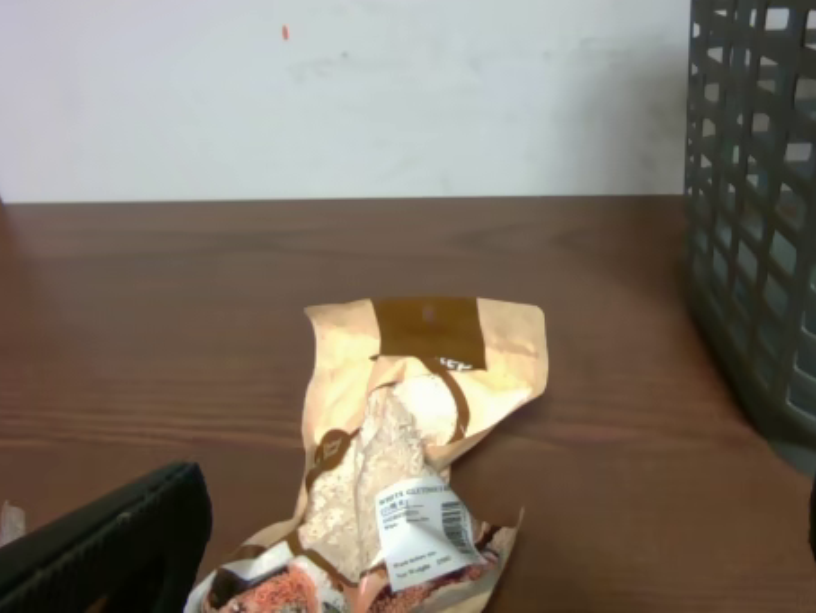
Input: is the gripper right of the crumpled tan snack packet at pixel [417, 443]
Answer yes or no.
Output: yes
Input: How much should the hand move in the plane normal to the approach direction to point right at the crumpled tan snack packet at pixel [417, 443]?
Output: 0.031 meters to the left, then 0.115 meters down
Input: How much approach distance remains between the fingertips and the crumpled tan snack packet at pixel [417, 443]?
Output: 0.146 meters
